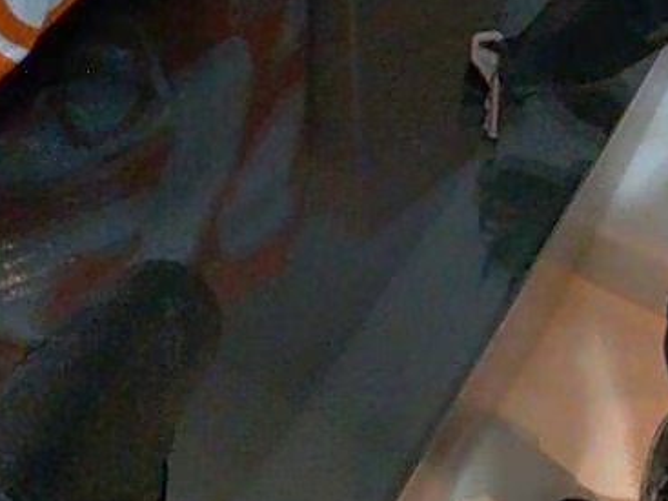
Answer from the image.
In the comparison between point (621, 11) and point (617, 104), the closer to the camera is point (621, 11).
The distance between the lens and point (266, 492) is 204 mm.
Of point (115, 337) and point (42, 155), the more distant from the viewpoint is point (42, 155).
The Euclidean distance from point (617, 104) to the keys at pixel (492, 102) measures 44 mm.
